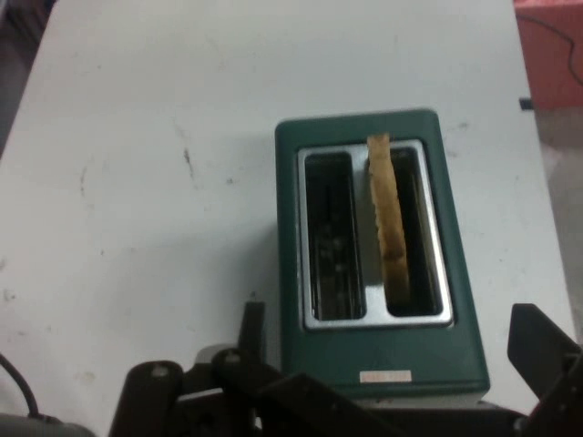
How long does the bread at column 390, row 228 measure from end to end?
11.4 cm
Could you estimate how far the bread at column 390, row 228 is from the camera?
33.0 cm
Could you tell me the width of the bread at column 390, row 228?
1.6 cm
So how far away from us is the toaster at column 290, row 228 in this picture?
39.1 cm
